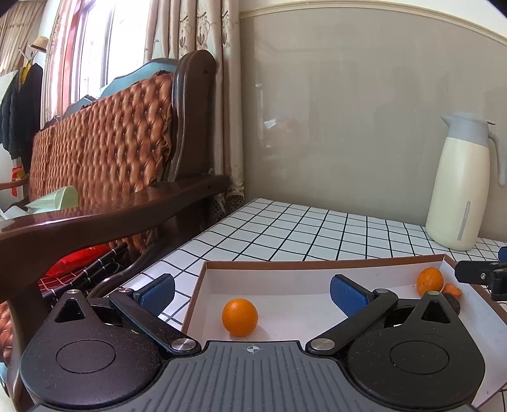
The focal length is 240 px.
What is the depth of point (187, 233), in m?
0.52
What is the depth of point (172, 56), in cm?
54.9
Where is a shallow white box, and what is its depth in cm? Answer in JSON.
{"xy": [289, 293], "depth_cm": 26.5}
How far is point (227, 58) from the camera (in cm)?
51.8
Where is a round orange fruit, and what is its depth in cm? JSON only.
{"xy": [240, 316], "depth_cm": 20.2}
